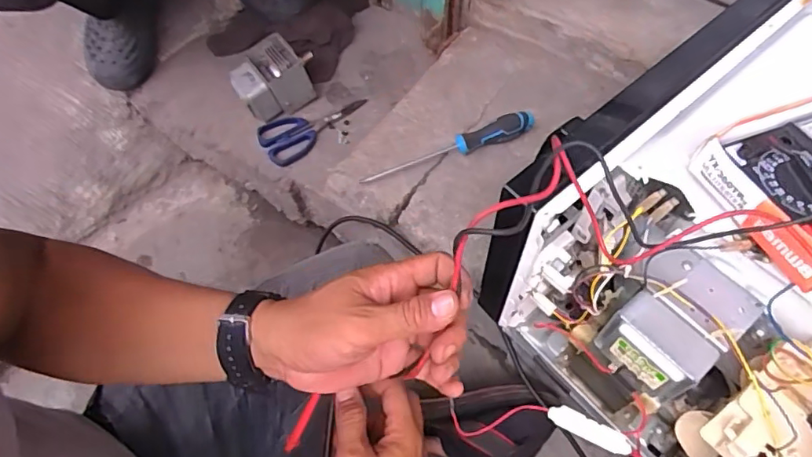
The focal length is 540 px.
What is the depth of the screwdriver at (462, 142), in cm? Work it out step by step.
Opposite edges: (360, 183), (532, 114)
Physical size across the view ≈ 25.3 cm
Size in pixels = √((532 − 360)² + (183 − 114)²) = 185 px
Distance from the camera = focal length × physical size / size in pixels = 540 × 25.3 / 185 = 73.8 cm
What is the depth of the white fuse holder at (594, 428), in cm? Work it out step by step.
Opposite edges: (548, 409), (632, 450)
Physical size across the view ≈ 8.6 cm
Size in pixels = √((632 − 548)² + (450 − 409)²) = 93 px
Distance from the camera = focal length × physical size / size in pixels = 540 × 8.6 / 93 = 49.9 cm
